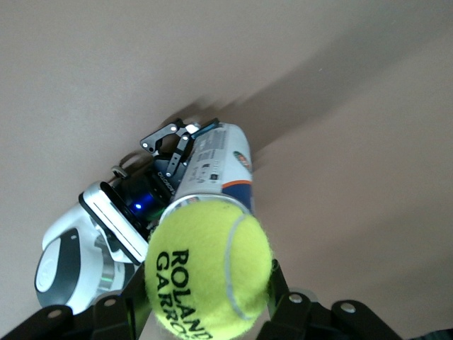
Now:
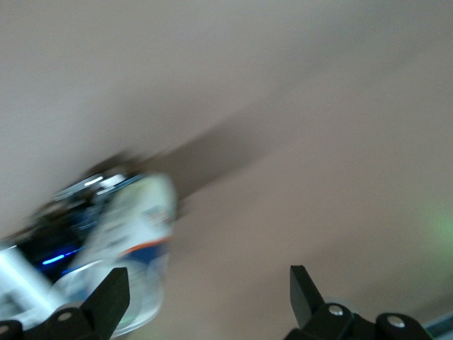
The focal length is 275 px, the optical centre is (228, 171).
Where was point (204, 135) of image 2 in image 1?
[281, 78]
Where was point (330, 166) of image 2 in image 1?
[427, 111]
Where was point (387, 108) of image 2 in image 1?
out of view
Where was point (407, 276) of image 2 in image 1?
out of view
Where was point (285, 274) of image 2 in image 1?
[361, 234]
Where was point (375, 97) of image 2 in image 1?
out of view
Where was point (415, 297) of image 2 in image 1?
out of view
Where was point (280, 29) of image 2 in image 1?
out of view
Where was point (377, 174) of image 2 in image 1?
out of view
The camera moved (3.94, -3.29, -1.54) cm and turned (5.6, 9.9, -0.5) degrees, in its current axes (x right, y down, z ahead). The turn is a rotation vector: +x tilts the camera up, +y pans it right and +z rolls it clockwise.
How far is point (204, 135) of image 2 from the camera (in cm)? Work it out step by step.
Same point in image 1: (281, 78)
Lens distortion: small
With the camera's turn undone = (281, 78) rotated by (-5.6, -9.9, 0.5) degrees = (233, 109)
Parallax in x = 233 - 204 = 29 px
Pixels from centre = 233 - 228 = 5 px
Depth = (focal length * move right - pixels from centre * move ahead) / parallax = (275 * 3.94 - 5 * (-1.54)) / 29 = (1083.5 - (-7.7)) / 29 = 1091.2 / 29 = 37.6 cm
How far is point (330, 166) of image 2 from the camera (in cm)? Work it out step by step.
Same point in image 1: (427, 111)
Lens distortion: small
With the camera's turn undone = (427, 111) rotated by (-5.6, -9.9, 0.5) degrees = (360, 145)
Parallax in x = 360 - 330 = 30 px
Pixels from centre = 360 - 228 = 132 px
Depth = (focal length * move right - pixels from centre * move ahead) / parallax = (275 * 3.94 - 132 * (-1.54)) / 30 = (1083.5 - (-203.28)) / 30 = 1286.78 / 30 = 42.9 cm
